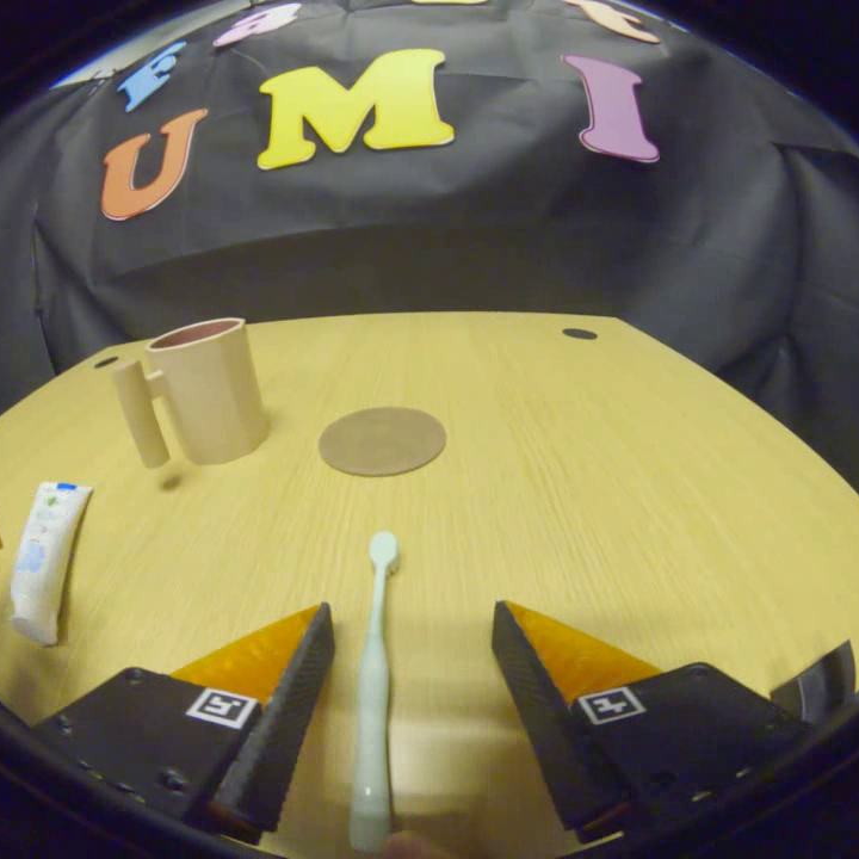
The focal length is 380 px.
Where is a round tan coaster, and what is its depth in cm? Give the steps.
Location: (388, 439)
Edge pixels: (319, 441), (445, 441)
Size in the image = 445 - 319 = 126 px
Real size ≈ 9.1 cm
Distance from the camera = focal length × real size / size in the image = 380 × 9.1 / 126 = 27.4 cm
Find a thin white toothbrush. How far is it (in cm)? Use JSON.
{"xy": [371, 693], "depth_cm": 10.8}
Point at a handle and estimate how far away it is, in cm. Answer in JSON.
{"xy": [138, 385], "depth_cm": 17.8}
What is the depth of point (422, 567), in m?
0.171
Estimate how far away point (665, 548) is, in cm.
16.4
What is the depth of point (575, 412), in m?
0.296
